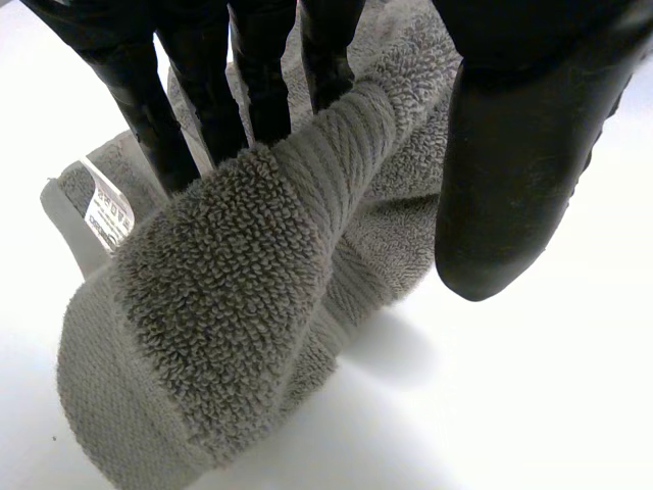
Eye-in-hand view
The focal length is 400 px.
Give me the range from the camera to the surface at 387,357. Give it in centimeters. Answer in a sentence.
Measured from the camera, the surface at 387,357 is 19.1 centimeters away.
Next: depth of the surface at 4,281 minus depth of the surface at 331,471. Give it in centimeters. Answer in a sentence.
Depth-wise, the surface at 4,281 exceeds the surface at 331,471 by 7.5 centimeters.
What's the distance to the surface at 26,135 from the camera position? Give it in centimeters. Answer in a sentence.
The depth of the surface at 26,135 is 33.4 centimeters.
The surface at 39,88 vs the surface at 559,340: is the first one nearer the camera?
No
